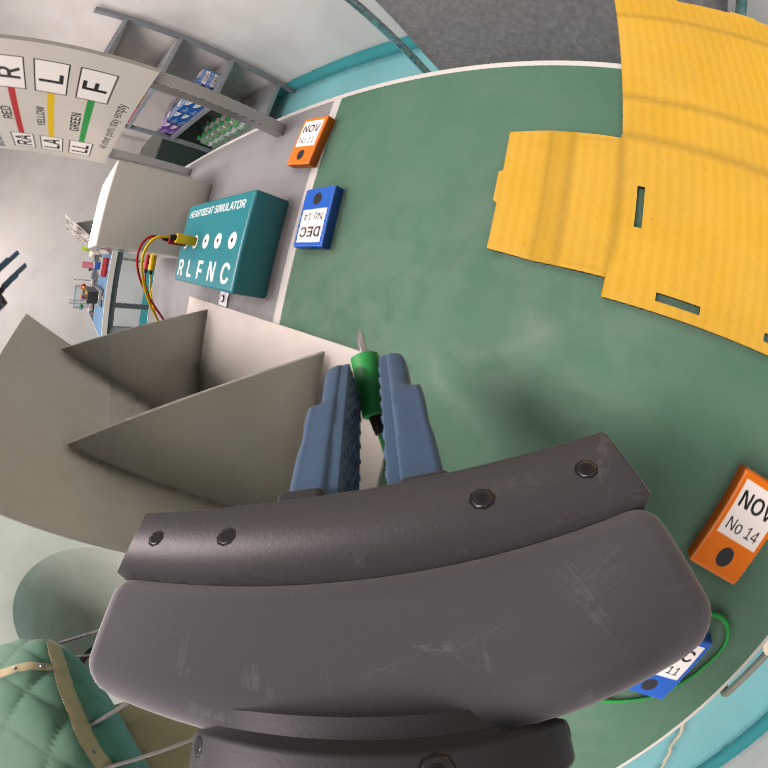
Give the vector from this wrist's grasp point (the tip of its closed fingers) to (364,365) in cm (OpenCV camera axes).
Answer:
(-0.2, -0.6, -0.2)

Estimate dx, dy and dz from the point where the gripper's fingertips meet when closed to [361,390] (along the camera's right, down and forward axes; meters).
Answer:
(-0.003, 0.005, -0.003)

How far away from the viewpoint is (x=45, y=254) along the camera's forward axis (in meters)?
2.113

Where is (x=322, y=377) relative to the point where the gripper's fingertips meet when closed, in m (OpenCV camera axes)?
(-0.046, -0.003, 0.144)

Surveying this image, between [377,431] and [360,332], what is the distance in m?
0.047

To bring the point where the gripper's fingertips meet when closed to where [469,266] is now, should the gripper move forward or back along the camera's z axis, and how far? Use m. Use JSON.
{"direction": "forward", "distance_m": 0.064}

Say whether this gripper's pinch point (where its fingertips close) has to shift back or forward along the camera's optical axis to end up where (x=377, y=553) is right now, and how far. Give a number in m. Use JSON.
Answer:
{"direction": "back", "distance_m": 0.100}

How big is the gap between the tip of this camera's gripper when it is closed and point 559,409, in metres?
0.114

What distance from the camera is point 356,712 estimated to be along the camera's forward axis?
0.030 metres

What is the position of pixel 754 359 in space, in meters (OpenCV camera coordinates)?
(0.200, -0.013, 0.112)

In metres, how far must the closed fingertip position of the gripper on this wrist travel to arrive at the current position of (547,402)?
0.110

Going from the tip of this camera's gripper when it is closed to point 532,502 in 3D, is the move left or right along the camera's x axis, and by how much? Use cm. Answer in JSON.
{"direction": "right", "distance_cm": 3.2}

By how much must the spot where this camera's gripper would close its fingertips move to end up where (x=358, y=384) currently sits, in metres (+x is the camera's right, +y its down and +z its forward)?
(-0.005, 0.002, -0.002)

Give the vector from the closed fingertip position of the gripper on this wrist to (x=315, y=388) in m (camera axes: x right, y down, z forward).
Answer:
(-0.053, 0.006, 0.145)

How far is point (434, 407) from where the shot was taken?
23.6cm

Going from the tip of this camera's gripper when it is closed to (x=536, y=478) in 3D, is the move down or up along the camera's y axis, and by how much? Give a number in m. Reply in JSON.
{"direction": "down", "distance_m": 0.019}

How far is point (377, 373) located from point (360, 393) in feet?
0.037

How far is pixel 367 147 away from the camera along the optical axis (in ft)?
0.869

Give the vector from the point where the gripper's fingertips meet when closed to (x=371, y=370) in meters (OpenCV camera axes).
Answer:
(0.001, -0.004, -0.002)
